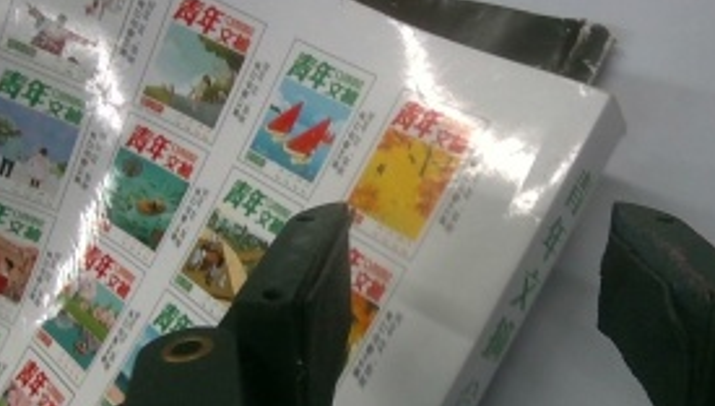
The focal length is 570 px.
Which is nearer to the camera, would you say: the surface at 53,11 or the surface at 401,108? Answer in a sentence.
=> It looks like the surface at 401,108 is nearer.
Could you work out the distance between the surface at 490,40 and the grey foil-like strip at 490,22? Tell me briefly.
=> About 0.6 cm, straight-line.
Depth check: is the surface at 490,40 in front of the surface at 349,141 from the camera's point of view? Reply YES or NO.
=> NO
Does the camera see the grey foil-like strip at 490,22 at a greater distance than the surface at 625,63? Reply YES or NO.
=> YES
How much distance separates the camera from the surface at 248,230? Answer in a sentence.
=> It's about 15.0 cm away.
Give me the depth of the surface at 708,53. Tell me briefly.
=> Maybe 13.6 cm.
